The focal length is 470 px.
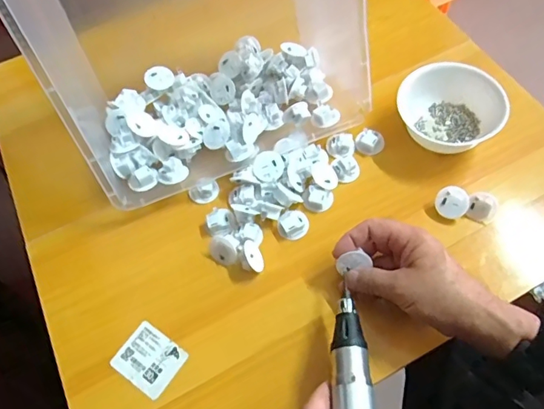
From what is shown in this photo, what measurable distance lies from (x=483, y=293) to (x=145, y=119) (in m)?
0.37

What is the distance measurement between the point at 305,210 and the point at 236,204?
7.4 centimetres

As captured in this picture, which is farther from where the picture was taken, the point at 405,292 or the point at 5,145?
the point at 5,145

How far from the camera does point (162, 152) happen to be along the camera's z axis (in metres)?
0.52

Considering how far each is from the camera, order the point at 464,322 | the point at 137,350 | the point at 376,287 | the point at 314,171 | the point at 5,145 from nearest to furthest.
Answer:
the point at 464,322 → the point at 376,287 → the point at 137,350 → the point at 314,171 → the point at 5,145

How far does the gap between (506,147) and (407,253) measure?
28.0 cm

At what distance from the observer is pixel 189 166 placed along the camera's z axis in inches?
20.49

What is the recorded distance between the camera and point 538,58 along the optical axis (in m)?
1.56

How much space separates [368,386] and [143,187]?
30.0cm

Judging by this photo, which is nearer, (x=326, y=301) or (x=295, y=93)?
(x=326, y=301)

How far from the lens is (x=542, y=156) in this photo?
0.55 meters

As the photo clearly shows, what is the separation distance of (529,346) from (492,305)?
0.04m

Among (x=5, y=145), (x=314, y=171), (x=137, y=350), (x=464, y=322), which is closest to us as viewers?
(x=464, y=322)

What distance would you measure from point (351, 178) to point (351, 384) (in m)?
0.23

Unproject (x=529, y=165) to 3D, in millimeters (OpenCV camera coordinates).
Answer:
(314, -48, 558)

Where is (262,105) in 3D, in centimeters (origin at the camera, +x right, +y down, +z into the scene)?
(-1.1, -11.4, 54.2)

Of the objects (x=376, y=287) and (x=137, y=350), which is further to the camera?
(x=137, y=350)

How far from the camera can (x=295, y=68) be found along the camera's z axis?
1.813ft

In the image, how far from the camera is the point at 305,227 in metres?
0.49

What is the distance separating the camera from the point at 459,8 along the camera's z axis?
5.603ft

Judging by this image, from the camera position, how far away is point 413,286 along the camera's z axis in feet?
1.25

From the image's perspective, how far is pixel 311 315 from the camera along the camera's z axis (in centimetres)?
45.2

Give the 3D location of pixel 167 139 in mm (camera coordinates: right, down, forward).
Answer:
(-111, -69, 503)
